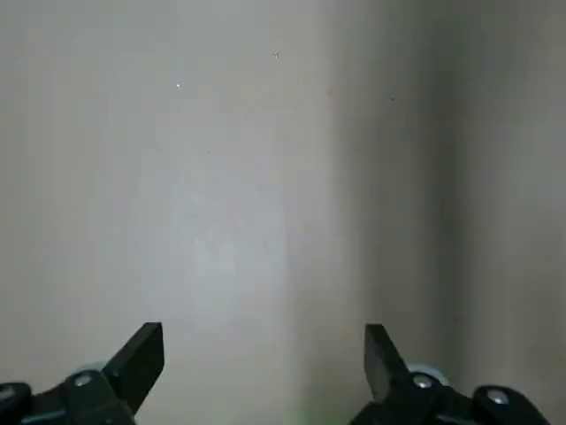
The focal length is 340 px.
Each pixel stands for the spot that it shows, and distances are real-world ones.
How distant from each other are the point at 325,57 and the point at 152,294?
1.605 ft

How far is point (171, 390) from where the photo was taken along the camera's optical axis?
64.6 cm

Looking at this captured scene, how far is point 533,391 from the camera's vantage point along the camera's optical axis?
62.3 centimetres

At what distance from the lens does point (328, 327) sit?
61.0 centimetres

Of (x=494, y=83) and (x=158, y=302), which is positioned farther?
(x=158, y=302)

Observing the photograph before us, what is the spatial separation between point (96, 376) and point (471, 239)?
596 millimetres

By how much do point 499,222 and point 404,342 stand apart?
10.25 inches

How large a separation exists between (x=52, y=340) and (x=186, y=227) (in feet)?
1.125

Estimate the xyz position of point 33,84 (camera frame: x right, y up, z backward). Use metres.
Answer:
(-0.398, 0.210, -0.538)

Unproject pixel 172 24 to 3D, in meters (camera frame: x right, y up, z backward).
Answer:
(-0.169, 0.292, -0.515)

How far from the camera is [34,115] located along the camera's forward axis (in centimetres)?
54.8

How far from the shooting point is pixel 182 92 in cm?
53.5

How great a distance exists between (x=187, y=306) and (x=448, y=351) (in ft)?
1.560

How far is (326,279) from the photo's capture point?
0.591 metres

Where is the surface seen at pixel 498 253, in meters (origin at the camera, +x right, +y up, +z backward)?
(0.359, -0.061, -0.572)

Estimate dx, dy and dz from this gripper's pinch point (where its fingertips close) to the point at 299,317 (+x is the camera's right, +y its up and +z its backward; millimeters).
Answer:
(35, -126, -451)

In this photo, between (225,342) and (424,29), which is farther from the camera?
(225,342)

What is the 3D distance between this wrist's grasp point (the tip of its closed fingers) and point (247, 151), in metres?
0.428

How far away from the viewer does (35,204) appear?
579 mm

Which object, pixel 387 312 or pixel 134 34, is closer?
pixel 134 34

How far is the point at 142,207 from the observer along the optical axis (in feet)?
1.885

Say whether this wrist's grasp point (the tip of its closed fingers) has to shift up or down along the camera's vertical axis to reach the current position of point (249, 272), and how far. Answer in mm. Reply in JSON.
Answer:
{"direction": "down", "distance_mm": 44}

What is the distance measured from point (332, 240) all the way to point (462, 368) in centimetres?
34.2

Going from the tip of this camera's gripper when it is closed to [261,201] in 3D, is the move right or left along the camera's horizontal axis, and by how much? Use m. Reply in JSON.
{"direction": "left", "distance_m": 0.030}

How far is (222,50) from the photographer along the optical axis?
20.49 inches
